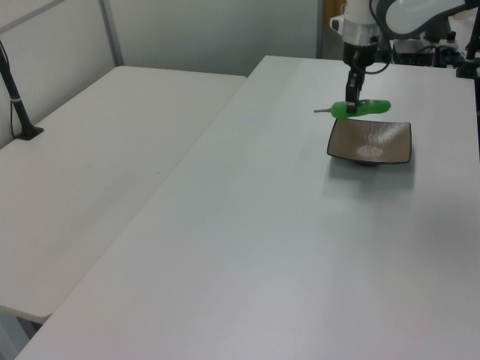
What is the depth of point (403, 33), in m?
0.865
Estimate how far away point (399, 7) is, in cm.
83.8
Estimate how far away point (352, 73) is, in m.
1.052
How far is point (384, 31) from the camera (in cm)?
89.1
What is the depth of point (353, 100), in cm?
108.0
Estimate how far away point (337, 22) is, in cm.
103.6
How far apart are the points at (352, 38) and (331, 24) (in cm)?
9.7
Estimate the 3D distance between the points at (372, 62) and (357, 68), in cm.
3.7
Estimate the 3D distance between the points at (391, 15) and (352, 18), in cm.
13.5
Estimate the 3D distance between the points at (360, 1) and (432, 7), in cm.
16.0
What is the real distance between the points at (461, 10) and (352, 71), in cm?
27.2
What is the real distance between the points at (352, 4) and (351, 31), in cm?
5.8
